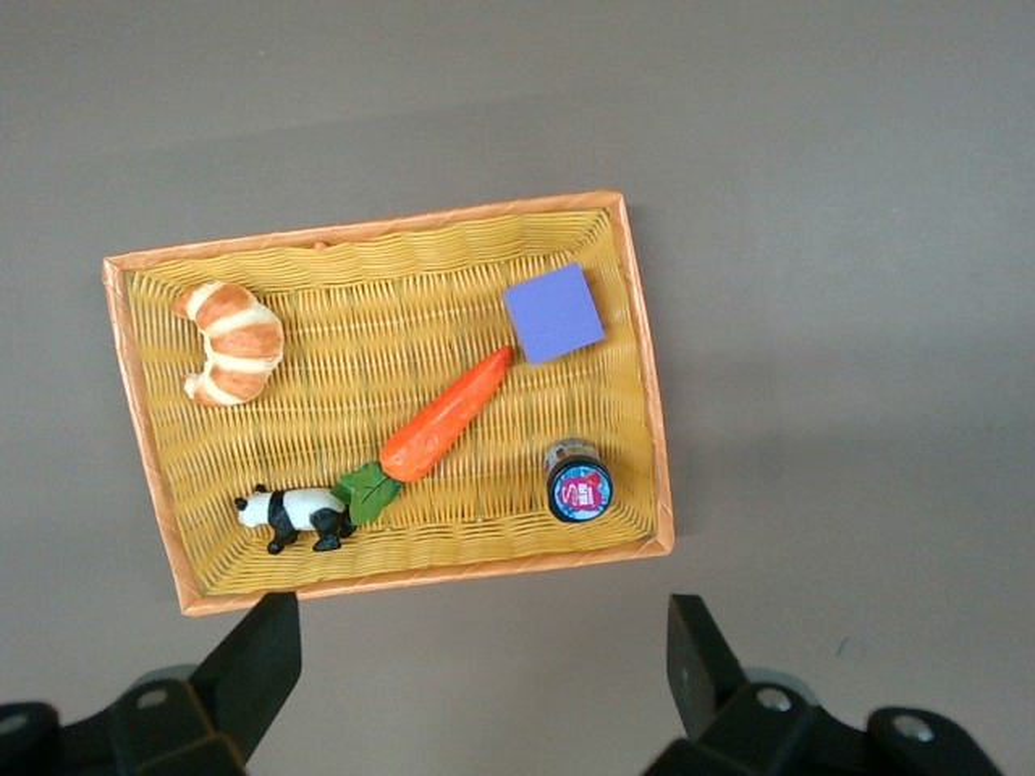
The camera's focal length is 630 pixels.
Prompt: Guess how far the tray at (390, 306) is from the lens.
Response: 52.6 centimeters.

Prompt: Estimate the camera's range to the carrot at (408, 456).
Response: 49.5 centimeters.

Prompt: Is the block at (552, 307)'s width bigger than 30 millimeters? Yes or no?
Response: Yes.

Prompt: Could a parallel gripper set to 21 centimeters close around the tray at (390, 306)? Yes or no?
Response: No.

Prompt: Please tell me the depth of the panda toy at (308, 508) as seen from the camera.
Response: 51.0 centimeters.

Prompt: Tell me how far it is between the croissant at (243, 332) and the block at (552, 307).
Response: 23.7 centimeters.

